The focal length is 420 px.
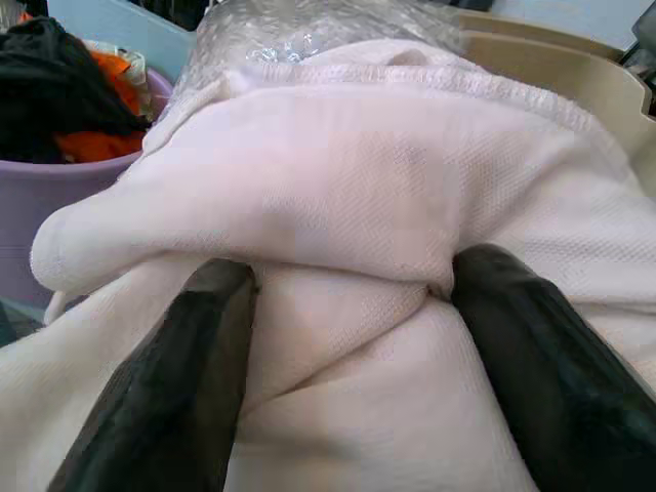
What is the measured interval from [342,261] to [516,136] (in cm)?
5.1

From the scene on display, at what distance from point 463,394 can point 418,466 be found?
0.050 ft

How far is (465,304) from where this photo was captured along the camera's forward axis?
3.47 inches

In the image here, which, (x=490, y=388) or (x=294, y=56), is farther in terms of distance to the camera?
(x=294, y=56)

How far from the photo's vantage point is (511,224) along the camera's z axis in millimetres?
95

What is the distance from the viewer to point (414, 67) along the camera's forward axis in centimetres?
10.9

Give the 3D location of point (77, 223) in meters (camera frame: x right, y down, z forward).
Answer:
(-0.064, -0.004, 0.105)

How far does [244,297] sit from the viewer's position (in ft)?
0.27

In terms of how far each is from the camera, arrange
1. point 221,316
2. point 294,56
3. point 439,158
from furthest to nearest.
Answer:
point 294,56 > point 439,158 > point 221,316

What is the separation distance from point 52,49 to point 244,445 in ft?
1.87

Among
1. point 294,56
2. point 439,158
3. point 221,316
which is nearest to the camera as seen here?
point 221,316

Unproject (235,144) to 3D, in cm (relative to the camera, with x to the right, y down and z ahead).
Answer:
(-2.3, -2.3, 10.2)

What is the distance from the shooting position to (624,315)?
0.10 meters

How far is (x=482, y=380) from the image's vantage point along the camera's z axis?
7.8 centimetres

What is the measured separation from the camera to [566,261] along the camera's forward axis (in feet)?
0.32

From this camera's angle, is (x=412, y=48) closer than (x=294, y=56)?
Yes

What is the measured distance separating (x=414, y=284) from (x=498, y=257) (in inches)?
0.72

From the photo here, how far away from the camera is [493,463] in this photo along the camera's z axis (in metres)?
0.07

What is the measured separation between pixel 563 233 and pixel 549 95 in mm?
38

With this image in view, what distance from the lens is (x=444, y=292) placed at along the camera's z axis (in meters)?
0.09

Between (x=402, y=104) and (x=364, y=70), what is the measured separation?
0.02 m

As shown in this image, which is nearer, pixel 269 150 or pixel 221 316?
pixel 221 316

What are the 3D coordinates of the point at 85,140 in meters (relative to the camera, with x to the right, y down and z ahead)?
(-0.317, -0.129, 0.542)
